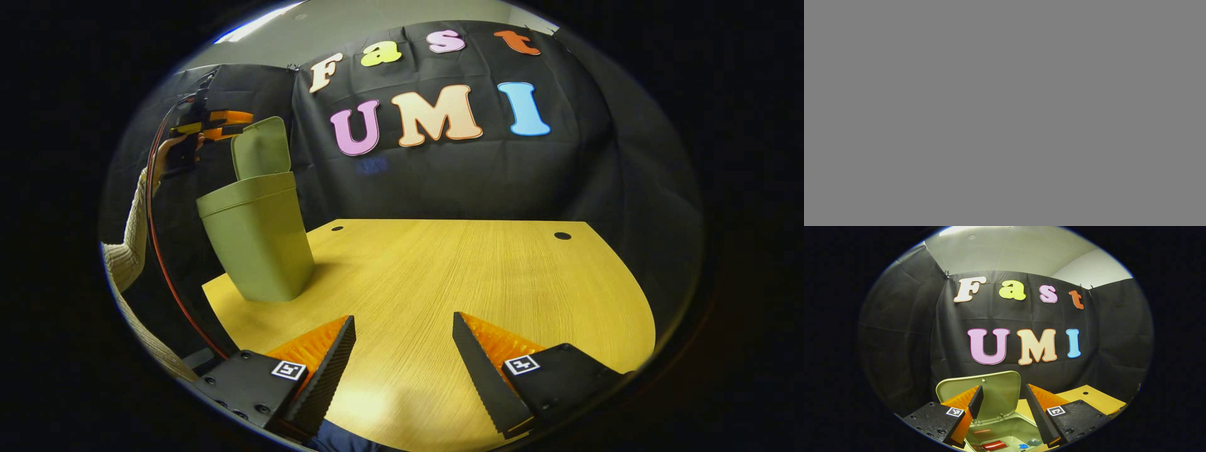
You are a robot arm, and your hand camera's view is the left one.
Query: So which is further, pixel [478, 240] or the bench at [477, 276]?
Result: pixel [478, 240]
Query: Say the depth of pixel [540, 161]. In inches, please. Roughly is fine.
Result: 23 inches
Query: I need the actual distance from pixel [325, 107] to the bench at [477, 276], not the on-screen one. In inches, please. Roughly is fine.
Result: 45 inches
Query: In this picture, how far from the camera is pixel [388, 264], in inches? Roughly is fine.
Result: 20 inches
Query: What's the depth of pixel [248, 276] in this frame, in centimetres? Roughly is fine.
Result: 36 centimetres
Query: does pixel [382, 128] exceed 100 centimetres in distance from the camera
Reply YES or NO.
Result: NO
